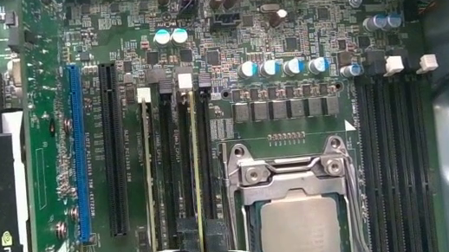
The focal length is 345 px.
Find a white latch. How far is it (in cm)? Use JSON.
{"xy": [185, 81], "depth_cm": 17.2}
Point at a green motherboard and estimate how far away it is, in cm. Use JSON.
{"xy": [284, 37], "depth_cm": 19.6}
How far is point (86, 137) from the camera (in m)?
0.184
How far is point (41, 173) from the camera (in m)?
0.121
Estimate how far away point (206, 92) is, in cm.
17.7
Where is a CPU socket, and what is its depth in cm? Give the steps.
Position in the image: (297, 222)
Endpoints: (227, 218), (359, 208)
Span in the image = √((359 − 227)² + (218 − 208)²) = 132 px
Real span ≈ 7.6 cm
Depth = focal length × real span / span in the image = 345 × 7.6 / 132 = 19.9 cm
